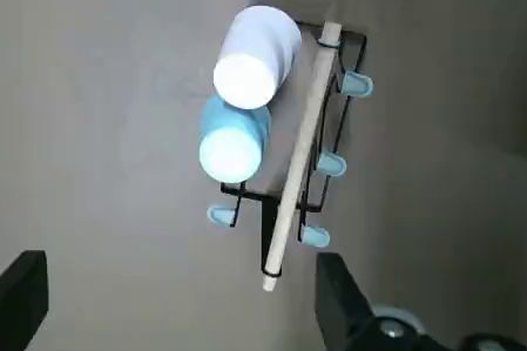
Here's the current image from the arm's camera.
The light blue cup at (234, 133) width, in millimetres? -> Probably around 58 mm.
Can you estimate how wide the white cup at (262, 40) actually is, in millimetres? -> 65 mm or so.
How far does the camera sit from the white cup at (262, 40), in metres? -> It's roughly 0.409 m from the lens.
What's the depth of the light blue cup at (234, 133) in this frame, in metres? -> 0.406 m.
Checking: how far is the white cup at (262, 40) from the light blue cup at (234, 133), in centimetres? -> About 8.7 cm.
